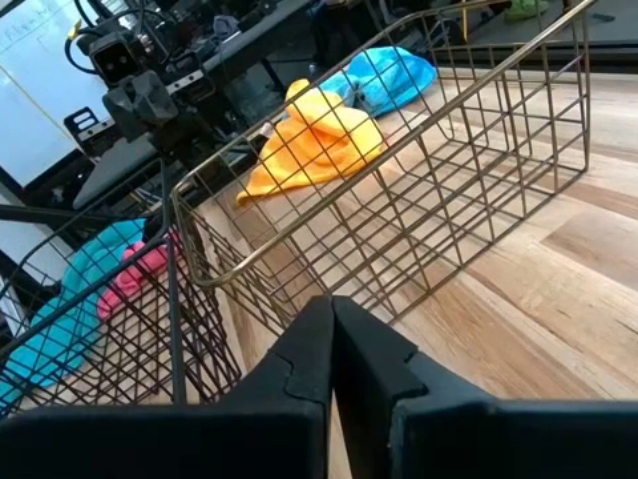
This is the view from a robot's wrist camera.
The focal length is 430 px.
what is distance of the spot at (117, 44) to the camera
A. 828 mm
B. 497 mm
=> B. 497 mm
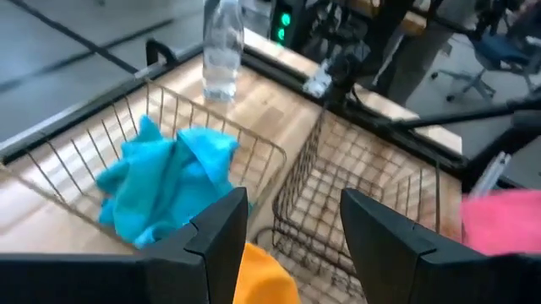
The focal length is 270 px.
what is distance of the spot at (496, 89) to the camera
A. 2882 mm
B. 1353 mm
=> A. 2882 mm
